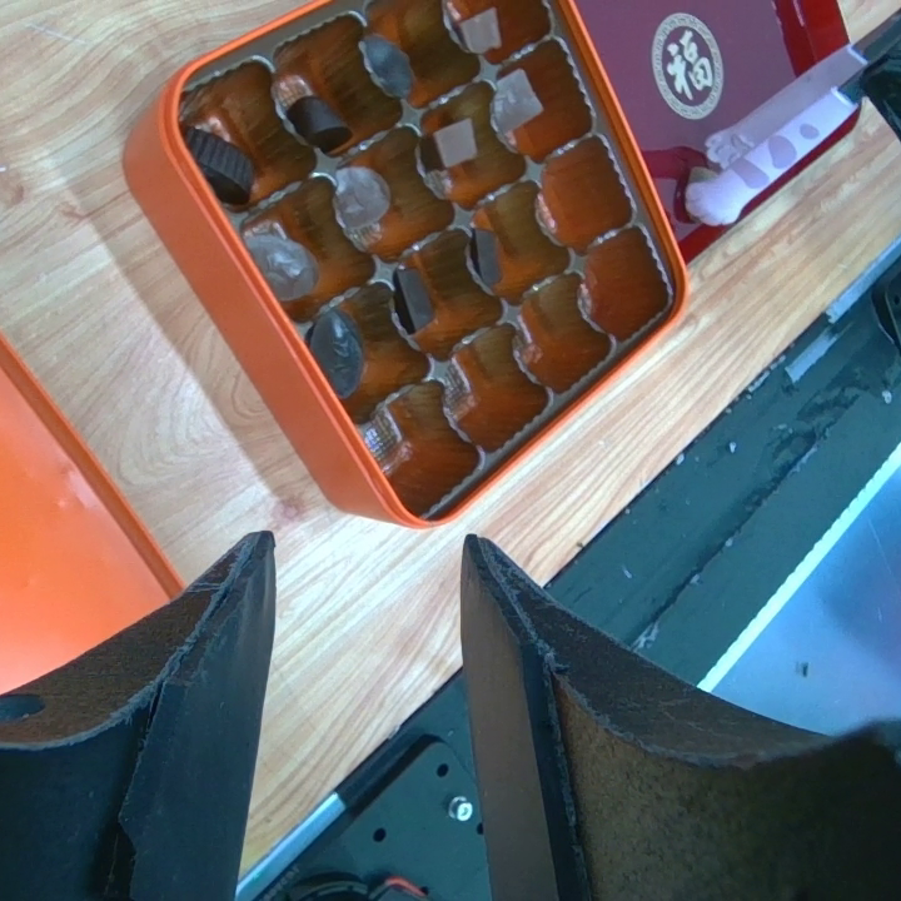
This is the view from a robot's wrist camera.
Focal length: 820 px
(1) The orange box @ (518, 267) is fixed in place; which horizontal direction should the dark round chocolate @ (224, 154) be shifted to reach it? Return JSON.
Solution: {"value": "right"}
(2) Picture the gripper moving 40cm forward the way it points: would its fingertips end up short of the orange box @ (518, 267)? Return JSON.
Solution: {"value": false}
